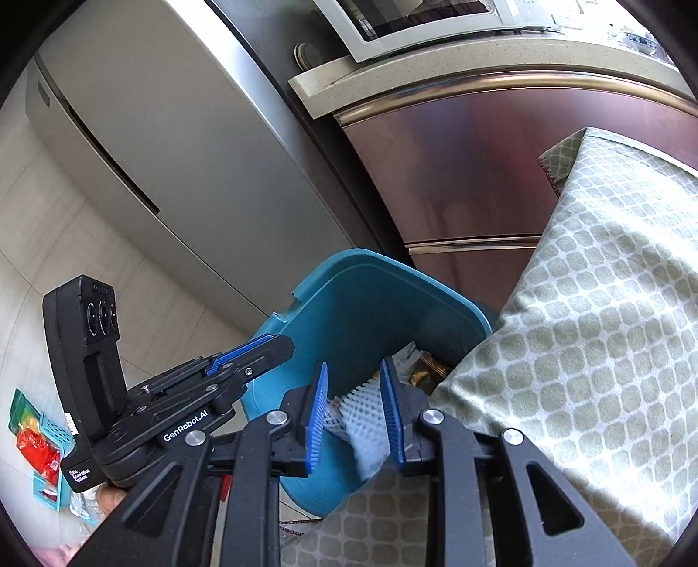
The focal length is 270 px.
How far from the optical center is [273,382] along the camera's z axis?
0.888 ft

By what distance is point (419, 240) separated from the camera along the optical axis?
567mm

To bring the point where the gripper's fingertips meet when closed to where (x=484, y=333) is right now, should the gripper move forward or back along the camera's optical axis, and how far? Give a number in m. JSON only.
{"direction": "forward", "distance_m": 0.030}

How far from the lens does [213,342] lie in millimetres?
1206

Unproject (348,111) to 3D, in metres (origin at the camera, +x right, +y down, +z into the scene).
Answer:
(-0.004, -0.307, 0.351)

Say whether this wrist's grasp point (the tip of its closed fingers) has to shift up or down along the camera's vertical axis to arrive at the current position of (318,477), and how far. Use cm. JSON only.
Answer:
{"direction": "down", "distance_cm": 10.9}

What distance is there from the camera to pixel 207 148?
0.36 metres

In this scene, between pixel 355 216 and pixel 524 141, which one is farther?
pixel 355 216

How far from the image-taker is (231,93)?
0.27 metres

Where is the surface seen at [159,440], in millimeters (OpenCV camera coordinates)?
(-75, 54, 74)

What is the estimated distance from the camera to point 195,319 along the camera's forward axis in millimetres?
1139

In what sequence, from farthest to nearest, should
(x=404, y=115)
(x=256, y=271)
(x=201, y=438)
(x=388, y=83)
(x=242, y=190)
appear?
(x=256, y=271), (x=242, y=190), (x=404, y=115), (x=388, y=83), (x=201, y=438)

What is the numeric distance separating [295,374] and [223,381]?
188 mm

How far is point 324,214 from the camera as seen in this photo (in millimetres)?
450

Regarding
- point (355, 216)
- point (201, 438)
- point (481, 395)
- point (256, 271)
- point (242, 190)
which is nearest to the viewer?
point (201, 438)

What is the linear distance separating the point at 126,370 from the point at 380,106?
1244 millimetres

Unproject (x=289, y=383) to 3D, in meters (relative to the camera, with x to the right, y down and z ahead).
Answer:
(-0.070, 0.092, 0.289)

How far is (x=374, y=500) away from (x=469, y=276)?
596 millimetres

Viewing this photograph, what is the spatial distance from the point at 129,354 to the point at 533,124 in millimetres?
1424

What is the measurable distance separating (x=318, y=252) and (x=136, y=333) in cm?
93.9

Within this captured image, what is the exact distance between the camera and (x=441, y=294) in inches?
7.43

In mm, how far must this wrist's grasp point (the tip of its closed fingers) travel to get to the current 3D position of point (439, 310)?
108

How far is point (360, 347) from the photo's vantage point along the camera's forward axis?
1.111 ft

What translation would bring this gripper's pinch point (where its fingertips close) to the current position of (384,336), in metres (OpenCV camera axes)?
(0.042, 0.008, 0.211)

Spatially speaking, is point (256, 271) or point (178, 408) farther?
point (256, 271)

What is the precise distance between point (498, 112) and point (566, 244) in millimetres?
311
